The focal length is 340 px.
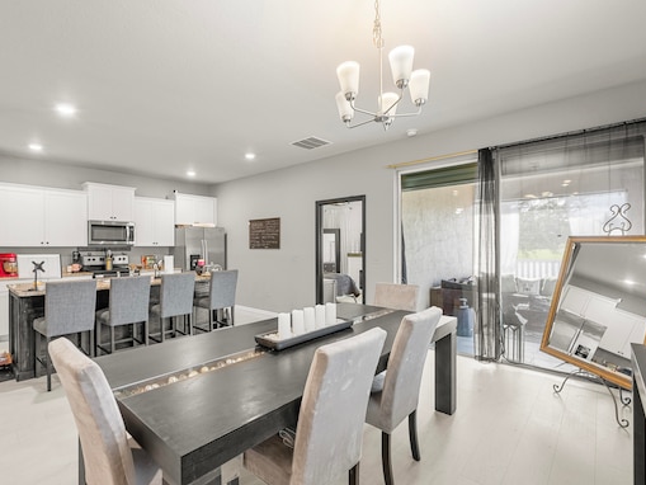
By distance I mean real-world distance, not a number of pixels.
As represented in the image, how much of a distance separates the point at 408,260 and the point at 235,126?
9.19 ft

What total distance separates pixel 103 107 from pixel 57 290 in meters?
1.83

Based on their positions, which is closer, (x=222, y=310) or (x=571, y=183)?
(x=571, y=183)

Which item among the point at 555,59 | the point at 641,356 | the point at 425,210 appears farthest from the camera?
the point at 425,210

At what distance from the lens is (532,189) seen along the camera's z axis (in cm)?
372

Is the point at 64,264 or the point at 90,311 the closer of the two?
the point at 90,311

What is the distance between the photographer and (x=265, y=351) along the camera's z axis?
1.87 meters

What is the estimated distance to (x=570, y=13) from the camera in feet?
7.33

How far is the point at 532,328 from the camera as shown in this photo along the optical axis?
12.3 feet

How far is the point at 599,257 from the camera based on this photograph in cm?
315

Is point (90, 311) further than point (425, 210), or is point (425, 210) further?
point (425, 210)

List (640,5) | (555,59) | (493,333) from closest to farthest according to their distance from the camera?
(640,5) < (555,59) < (493,333)

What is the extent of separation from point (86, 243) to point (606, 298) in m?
6.63

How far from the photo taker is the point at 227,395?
1304 mm

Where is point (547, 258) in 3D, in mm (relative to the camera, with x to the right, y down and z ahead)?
(2245, 165, 3654)

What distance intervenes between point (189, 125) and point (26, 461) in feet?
10.9

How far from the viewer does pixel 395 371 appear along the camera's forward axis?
177 centimetres

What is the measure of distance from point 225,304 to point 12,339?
7.46 ft

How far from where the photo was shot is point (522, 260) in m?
3.77

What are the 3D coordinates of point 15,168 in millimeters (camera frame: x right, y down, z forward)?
(-4707, -1135, 4834)

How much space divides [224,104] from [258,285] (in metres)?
3.81

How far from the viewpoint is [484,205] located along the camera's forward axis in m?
3.92

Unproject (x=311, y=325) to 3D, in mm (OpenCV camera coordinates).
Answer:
(-82, 527, 2145)
